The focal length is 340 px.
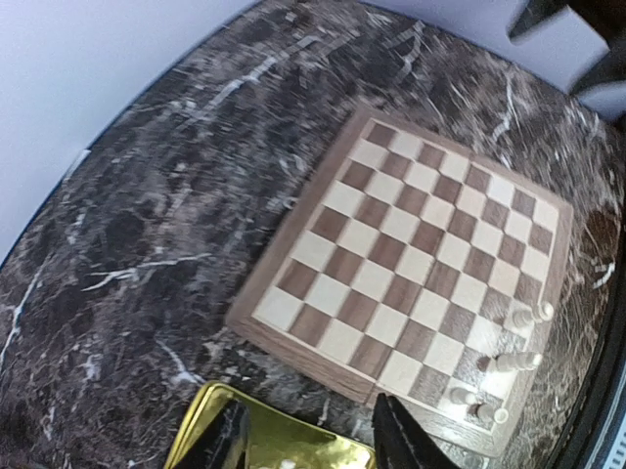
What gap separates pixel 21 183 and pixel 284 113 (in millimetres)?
399

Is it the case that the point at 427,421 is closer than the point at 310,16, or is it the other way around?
the point at 427,421

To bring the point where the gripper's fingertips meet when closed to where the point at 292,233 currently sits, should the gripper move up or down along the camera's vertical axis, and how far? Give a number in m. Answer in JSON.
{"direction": "up", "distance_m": 0.056}

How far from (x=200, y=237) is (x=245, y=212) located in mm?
57

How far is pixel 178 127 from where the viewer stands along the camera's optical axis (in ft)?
1.366

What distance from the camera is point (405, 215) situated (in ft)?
1.031

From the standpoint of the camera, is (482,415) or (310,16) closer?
(482,415)

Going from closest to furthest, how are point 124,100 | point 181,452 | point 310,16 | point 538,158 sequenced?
point 181,452
point 538,158
point 124,100
point 310,16

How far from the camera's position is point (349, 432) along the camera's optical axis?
10.46 inches

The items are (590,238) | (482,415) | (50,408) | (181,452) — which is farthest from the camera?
(590,238)

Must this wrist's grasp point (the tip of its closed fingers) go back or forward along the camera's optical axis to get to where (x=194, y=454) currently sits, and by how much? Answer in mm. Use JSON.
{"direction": "back", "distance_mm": 30}

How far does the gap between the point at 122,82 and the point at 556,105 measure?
682 millimetres

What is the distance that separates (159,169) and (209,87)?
0.486 ft

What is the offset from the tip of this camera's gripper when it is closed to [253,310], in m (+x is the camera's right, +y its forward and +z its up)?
(-0.047, 0.199, -0.012)

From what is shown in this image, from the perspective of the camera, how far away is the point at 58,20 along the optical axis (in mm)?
290

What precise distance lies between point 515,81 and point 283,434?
0.565 metres

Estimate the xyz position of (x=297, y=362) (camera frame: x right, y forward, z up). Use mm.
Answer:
(-6, 271, -107)

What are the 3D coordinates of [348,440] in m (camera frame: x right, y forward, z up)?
(0.039, 0.256, -0.180)

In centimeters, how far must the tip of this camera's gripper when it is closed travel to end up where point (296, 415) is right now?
21.3

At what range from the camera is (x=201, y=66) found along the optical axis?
0.464 m

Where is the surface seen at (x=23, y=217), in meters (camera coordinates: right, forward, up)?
(-0.429, 0.388, 0.028)

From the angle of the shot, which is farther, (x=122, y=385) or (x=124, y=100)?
(x=124, y=100)

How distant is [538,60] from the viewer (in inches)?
16.67

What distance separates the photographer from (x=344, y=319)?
0.282m

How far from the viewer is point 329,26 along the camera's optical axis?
1.581ft

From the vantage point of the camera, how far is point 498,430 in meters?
0.229

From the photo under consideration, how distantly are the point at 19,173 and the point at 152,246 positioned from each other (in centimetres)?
26.0
